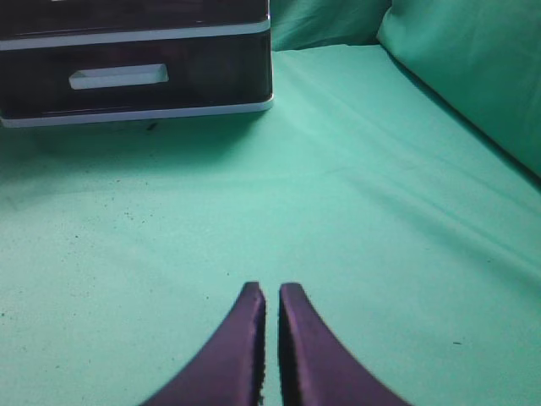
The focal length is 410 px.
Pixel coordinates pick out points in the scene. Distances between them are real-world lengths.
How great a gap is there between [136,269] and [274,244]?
0.335ft

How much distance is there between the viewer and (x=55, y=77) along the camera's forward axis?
46.7 cm

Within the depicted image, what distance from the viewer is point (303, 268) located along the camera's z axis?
29.3 cm

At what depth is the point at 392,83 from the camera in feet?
1.77

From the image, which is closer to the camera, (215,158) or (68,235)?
(68,235)

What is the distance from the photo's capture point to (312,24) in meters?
0.70

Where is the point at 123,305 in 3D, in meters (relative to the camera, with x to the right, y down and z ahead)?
(-0.099, 0.079, 0.278)

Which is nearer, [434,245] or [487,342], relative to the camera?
[487,342]

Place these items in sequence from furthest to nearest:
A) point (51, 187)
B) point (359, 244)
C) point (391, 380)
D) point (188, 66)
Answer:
point (188, 66), point (51, 187), point (359, 244), point (391, 380)

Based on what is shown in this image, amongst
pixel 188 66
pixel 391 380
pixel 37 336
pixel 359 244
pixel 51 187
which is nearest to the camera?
pixel 391 380

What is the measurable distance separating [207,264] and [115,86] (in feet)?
0.89

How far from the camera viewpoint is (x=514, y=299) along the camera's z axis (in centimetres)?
26.2

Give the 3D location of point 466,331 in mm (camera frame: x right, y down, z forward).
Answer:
(114, 85, 247)

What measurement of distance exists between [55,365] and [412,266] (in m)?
0.23

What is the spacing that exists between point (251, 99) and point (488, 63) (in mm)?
251

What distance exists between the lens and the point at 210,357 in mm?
77

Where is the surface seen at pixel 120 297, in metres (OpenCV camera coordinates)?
(-0.103, 0.074, 0.284)

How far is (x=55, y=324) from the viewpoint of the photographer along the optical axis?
27.0 cm

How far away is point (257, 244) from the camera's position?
316 mm

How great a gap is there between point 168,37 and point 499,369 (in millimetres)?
406

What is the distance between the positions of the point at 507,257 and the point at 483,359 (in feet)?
0.29

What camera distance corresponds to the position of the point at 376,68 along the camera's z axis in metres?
0.58
